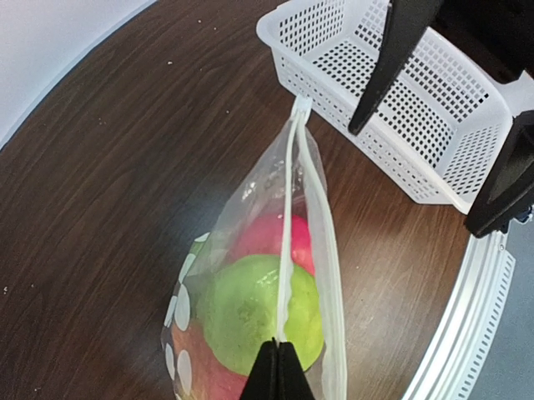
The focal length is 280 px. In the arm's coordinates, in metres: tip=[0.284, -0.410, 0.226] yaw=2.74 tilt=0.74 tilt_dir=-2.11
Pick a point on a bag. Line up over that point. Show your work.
Bag: at (215, 328)
Going straight down, the gripper lands at: (251, 314)
Error right in the picture ≈ -0.027 m
Error up in the picture ≈ 0.003 m
Picture right, in the arm's axes = (cos(yaw), sin(yaw)) = (cos(2.74), sin(2.74)) = (-0.920, 0.391)
Picture up, in the arm's axes = (-sin(yaw), cos(yaw)) = (-0.391, -0.920)
Move = error right × picture right + error up × picture up = -0.027 × (-0.920, 0.391) + 0.003 × (-0.391, -0.920) = (0.024, -0.013) m
Goal = tip + move = (0.284, -0.410) + (0.024, -0.013) = (0.308, -0.423) m
Length of the move = √(0.024² + (-0.013)²) = 0.027 m
Lined up before moving (within 0.02 m)? 0.027 ≥ 0.02, so no
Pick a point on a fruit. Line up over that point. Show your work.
Fruit: at (236, 307)
Going straight down, the gripper lands at: (251, 314)
Error right in the picture ≈ -0.015 m
Error up in the picture ≈ 0.015 m
Picture right, in the arm's axes = (cos(yaw), sin(yaw)) = (cos(2.74), sin(2.74)) = (-0.920, 0.391)
Picture up, in the arm's axes = (-sin(yaw), cos(yaw)) = (-0.391, -0.920)
Move = error right × picture right + error up × picture up = -0.015 × (-0.920, 0.391) + 0.015 × (-0.391, -0.920) = (0.008, -0.020) m
Goal = tip + move = (0.284, -0.410) + (0.008, -0.020) = (0.292, -0.430) m
Length of the move = √(0.008² + (-0.020)²) = 0.022 m
Lined up before moving (within 0.02 m)? 0.022 ≥ 0.02, so no
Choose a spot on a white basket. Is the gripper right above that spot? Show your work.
White basket: at (436, 132)
Going straight down, the gripper lands at: (251, 314)
Error right in the picture ≈ 0.293 m
Error up in the picture ≈ 0.265 m
Picture right, in the arm's axes = (cos(yaw), sin(yaw)) = (cos(2.74), sin(2.74)) = (-0.920, 0.391)
Picture up, in the arm's axes = (-sin(yaw), cos(yaw)) = (-0.391, -0.920)
Move = error right × picture right + error up × picture up = 0.293 × (-0.920, 0.391) + 0.265 × (-0.391, -0.920) = (-0.373, -0.129) m
Goal = tip + move = (0.284, -0.410) + (-0.373, -0.129) = (-0.089, -0.539) m
Length of the move = √((-0.373)² + (-0.129)²) = 0.395 m
Lined up (within 0.02 m)? 0.395 ≥ 0.02, so no
